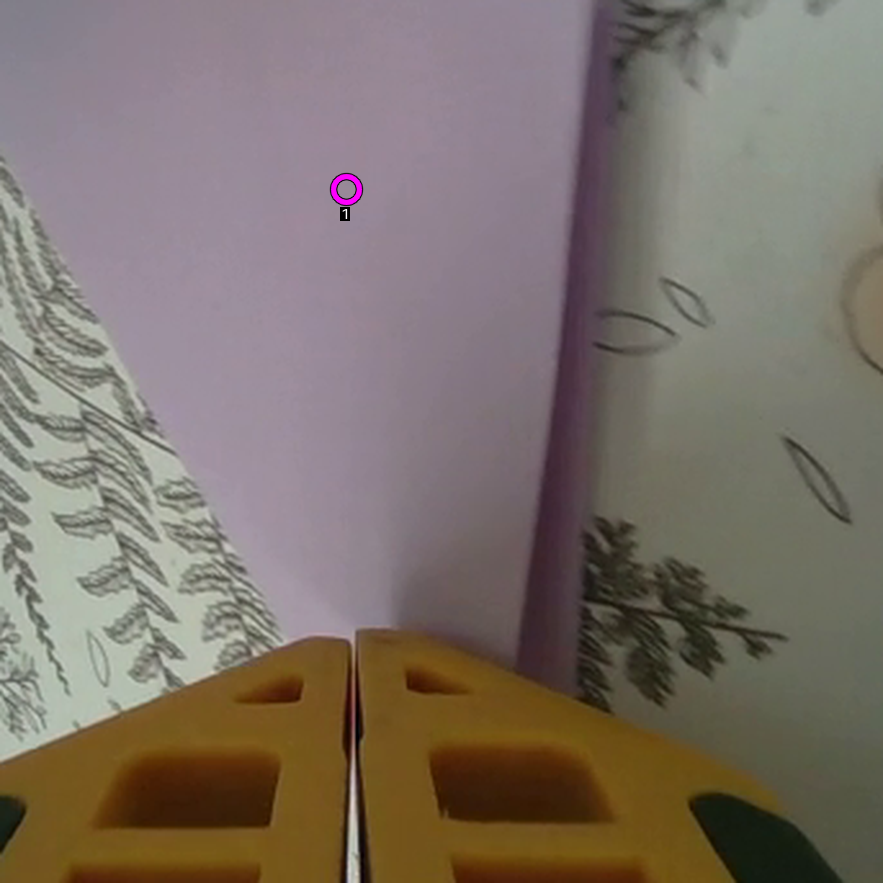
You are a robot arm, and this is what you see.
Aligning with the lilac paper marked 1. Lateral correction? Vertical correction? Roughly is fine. 0 centimeters left, 4 centimeters up
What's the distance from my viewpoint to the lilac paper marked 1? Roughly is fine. 10 centimeters
